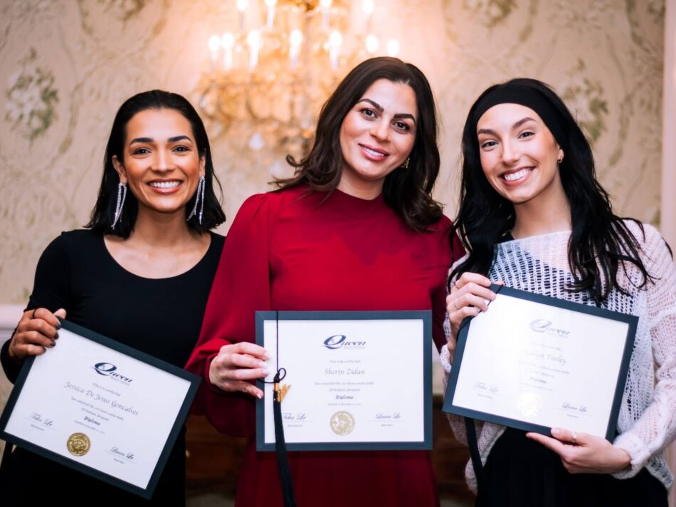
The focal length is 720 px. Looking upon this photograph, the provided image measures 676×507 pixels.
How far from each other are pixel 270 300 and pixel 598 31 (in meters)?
2.43

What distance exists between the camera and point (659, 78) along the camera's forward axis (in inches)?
136

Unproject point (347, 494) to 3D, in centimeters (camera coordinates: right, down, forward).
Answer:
(2, 64, 190)

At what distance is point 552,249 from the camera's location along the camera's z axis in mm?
1857

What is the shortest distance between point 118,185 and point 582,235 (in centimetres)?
137

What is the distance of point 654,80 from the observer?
346 cm

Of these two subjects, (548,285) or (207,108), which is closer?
(548,285)

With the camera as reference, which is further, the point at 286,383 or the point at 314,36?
the point at 314,36

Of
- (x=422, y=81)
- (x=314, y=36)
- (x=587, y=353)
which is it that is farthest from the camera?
(x=314, y=36)

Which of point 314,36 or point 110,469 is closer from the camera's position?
point 110,469

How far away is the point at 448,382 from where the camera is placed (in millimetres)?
1695

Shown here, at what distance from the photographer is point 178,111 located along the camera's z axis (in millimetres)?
2175

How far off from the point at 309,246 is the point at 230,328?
0.31 m

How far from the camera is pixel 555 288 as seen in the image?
180cm

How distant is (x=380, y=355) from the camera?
5.69 feet

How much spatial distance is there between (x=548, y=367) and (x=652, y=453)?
29cm

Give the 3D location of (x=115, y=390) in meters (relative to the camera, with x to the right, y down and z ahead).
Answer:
(-0.57, 0.35, 1.85)

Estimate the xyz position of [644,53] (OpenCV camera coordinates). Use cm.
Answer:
(149, -97, 346)

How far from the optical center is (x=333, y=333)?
5.67 ft

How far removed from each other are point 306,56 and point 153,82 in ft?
2.64

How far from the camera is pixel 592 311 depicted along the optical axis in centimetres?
166

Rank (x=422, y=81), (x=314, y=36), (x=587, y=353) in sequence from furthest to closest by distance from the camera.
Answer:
(x=314, y=36)
(x=422, y=81)
(x=587, y=353)

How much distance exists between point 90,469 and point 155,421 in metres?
0.20
